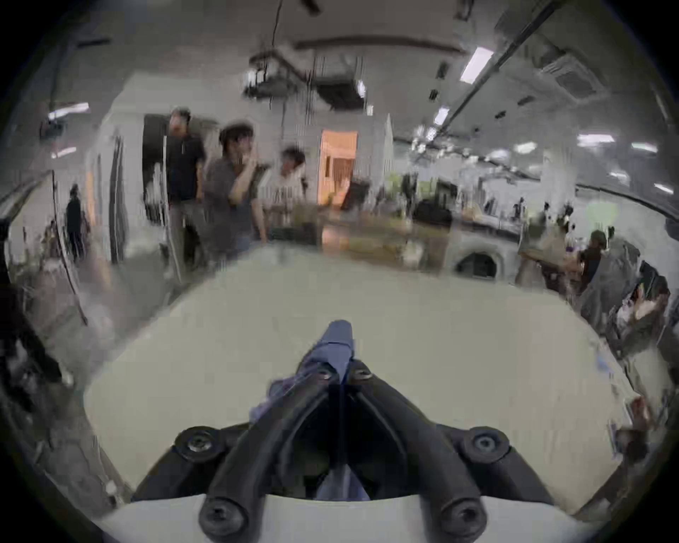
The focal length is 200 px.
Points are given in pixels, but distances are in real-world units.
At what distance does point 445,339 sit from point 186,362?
0.92 metres

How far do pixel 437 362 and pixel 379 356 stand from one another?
203 millimetres

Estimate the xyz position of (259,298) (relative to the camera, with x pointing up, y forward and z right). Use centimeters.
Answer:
(-12.5, 92.1, -38.9)

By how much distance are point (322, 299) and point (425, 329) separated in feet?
1.62

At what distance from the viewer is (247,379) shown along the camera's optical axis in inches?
18.36

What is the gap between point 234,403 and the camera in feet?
1.26

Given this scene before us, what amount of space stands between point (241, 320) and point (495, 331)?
1.12 metres

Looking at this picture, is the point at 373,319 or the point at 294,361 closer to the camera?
the point at 294,361

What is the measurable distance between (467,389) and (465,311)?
56.0 cm

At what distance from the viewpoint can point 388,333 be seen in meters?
0.74

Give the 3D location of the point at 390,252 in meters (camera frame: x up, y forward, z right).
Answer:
(0.133, 1.327, 0.342)

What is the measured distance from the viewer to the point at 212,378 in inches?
17.31

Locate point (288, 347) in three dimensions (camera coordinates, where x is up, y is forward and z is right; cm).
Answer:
(-24.7, 61.7, -16.9)

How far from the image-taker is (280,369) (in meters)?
0.52

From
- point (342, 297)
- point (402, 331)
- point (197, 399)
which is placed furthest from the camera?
point (342, 297)

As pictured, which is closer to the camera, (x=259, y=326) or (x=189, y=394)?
(x=189, y=394)

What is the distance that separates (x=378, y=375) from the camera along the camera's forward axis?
0.53 m

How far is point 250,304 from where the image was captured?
2.790 ft

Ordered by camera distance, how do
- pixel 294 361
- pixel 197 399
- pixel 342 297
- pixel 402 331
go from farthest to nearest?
pixel 342 297, pixel 402 331, pixel 294 361, pixel 197 399

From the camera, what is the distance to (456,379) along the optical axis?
0.50 m

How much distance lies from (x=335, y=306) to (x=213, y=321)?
0.53 m

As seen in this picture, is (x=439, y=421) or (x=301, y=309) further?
(x=301, y=309)

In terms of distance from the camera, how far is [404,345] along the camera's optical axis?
2.194 ft
